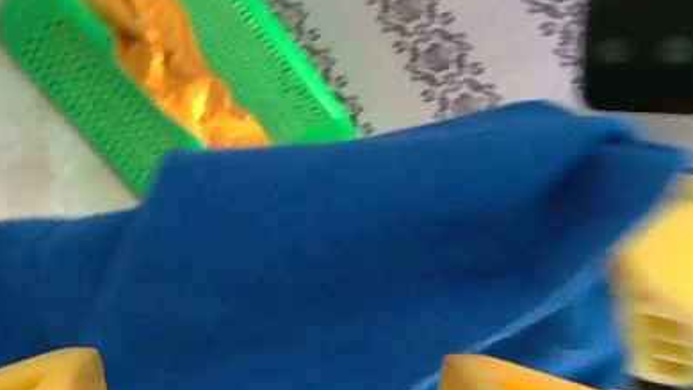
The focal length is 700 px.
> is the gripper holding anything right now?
it doesn't look like it's gripping anything, as its yellow fingers are apart with blue cloth in view between them, though it's hard to tell if they're touching it.
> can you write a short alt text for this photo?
a blue cloth in front of a green basket on a patterned surface, seen from a gripper camera.
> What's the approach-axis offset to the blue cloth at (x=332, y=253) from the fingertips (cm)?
4.1 cm
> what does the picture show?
a blurry close-up of blue fabric with yellow gripper fingers at the bottom edge, a green perforated basket with something shiny and orange in it, a black object in the top right corner and something yellow on the right.
